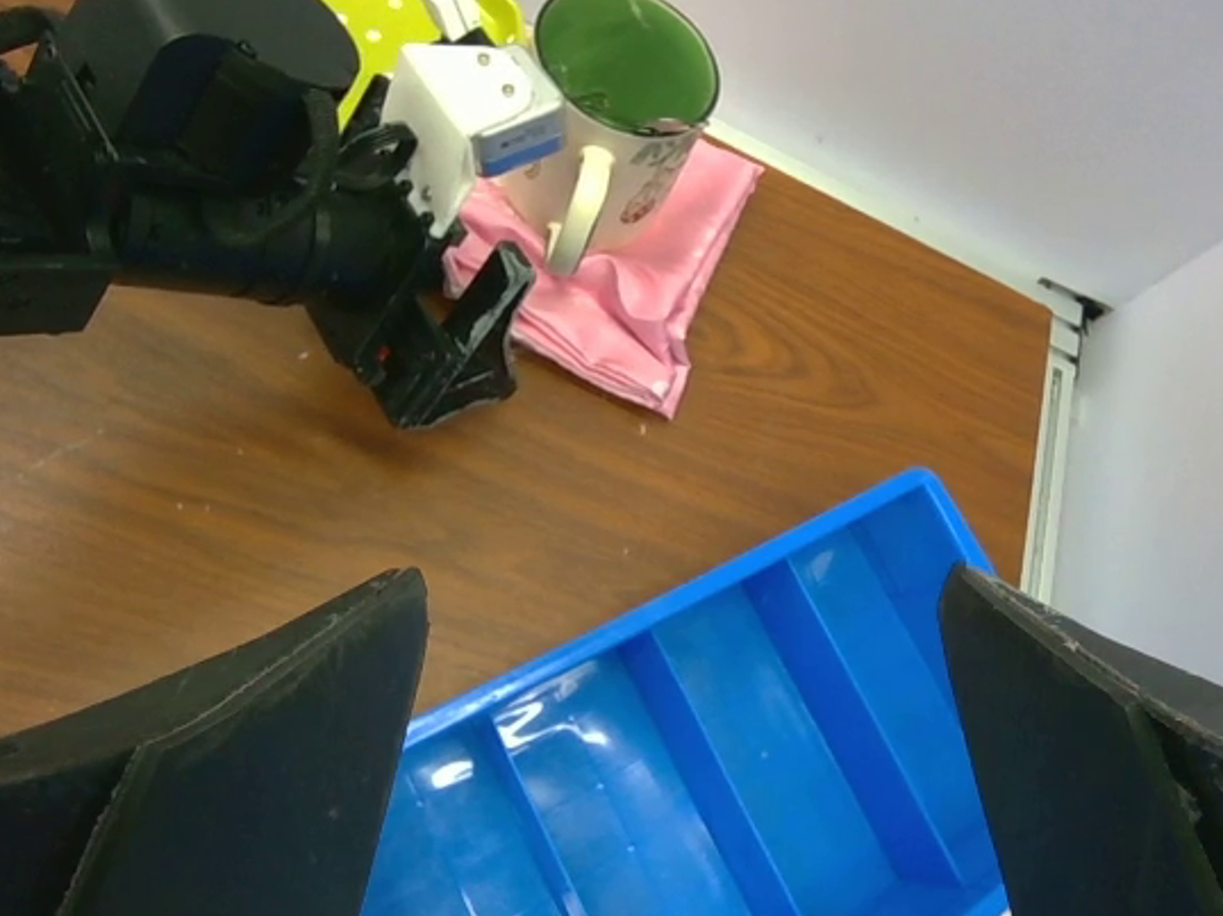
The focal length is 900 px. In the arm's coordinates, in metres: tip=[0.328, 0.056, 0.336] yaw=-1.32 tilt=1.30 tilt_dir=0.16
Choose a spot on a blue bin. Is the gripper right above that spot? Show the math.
Blue bin: at (712, 803)
Spot straight below the gripper: (470, 757)
Gap right in the image ≈ 0.115 m
Gap up in the image ≈ -0.019 m
Image right, in the arm's axes = (cos(yaw), sin(yaw)) = (cos(-1.32), sin(-1.32)) = (0.248, -0.969)
Image up, in the arm's axes = (-sin(yaw), cos(yaw)) = (0.969, 0.248)
Move = gap right · image right + gap up · image up = 0.115 · (0.248, -0.969) + (-0.019) · (0.969, 0.248) = (0.010, -0.116) m
New position = tip + move = (0.328, 0.056) + (0.010, -0.116) = (0.338, -0.060) m
Length of the move = √(0.010² + (-0.116)²) = 0.116 m
Lined up (within 0.02 m)? 0.116 ≥ 0.02, so no
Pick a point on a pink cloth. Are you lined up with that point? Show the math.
Pink cloth: at (612, 321)
Spot straight below the gripper: (470, 757)
Gap right in the image ≈ 0.055 m
Gap up in the image ≈ 0.242 m
Image right, in the arm's axes = (cos(yaw), sin(yaw)) = (cos(-1.32), sin(-1.32)) = (0.248, -0.969)
Image up, in the arm's axes = (-sin(yaw), cos(yaw)) = (0.969, 0.248)
Move = gap right · image right + gap up · image up = 0.055 · (0.248, -0.969) + 0.242 · (0.969, 0.248) = (0.248, 0.007) m
New position = tip + move = (0.328, 0.056) + (0.248, 0.007) = (0.576, 0.063) m
Length of the move = √(0.248² + 0.007²) = 0.248 m
Lined up (within 0.02 m)? 0.248 ≥ 0.02, so no
